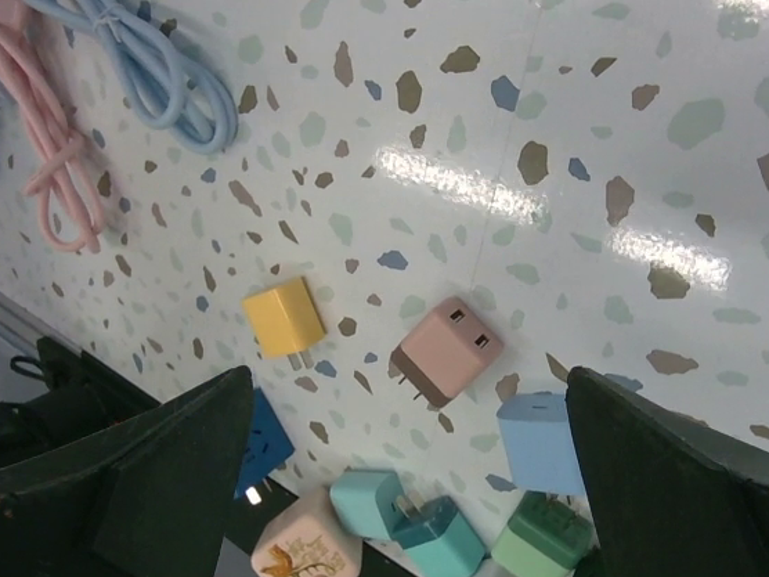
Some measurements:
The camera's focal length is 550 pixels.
- Depth check: which is nearer the camera, the pink cube located at (x=444, y=352) or the light teal cube located at (x=365, y=505)?
- The pink cube
- What does the pink cube located at (x=444, y=352) measure across?
- 48 millimeters
- Which is nearer in depth, the darker teal cube located at (x=437, y=538) or the light blue cube located at (x=541, y=443)?
- The light blue cube
- Tell me the distance between the darker teal cube located at (x=437, y=538) and the light blue cube located at (x=541, y=443).
- 111 millimeters
- For my lab report, what is the width of the yellow cube located at (x=285, y=317)?
- 44 millimeters
- What depth does the camera see the yellow cube located at (x=285, y=317) at?
- 331 millimeters
- Please compute the straight-line distance between the light teal cube located at (x=365, y=505) and the yellow cube located at (x=285, y=317).
- 134 millimeters
